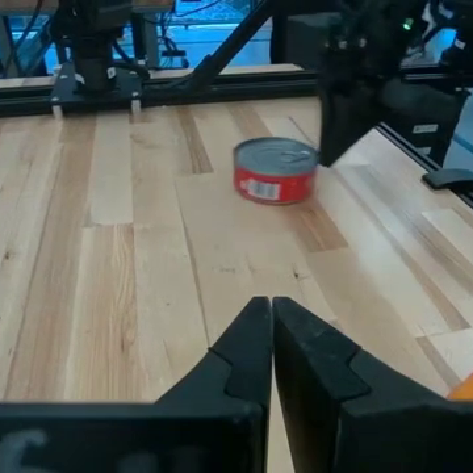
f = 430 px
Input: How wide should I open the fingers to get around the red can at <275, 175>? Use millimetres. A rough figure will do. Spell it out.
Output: Seventy-seven millimetres
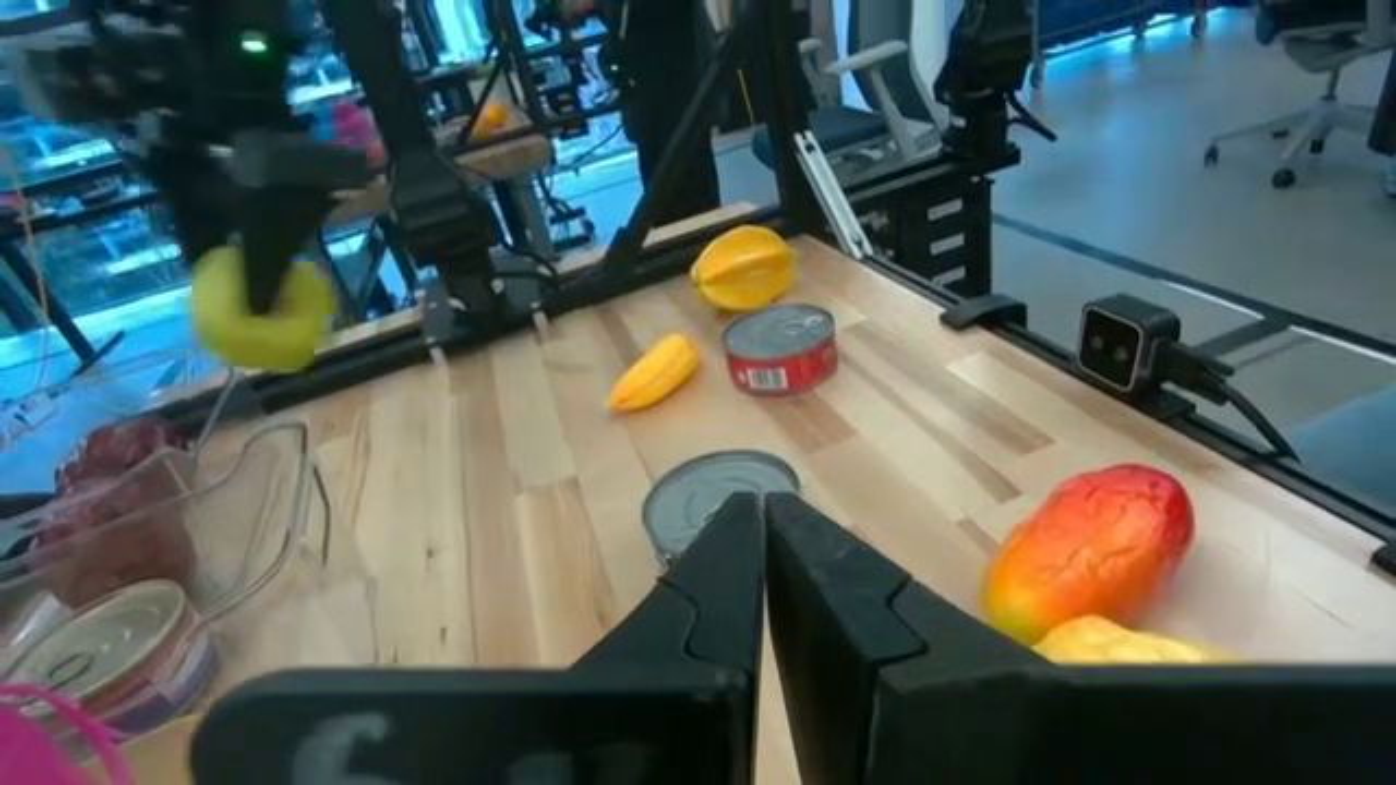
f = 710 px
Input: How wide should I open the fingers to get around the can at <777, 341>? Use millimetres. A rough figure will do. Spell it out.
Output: Eighty millimetres
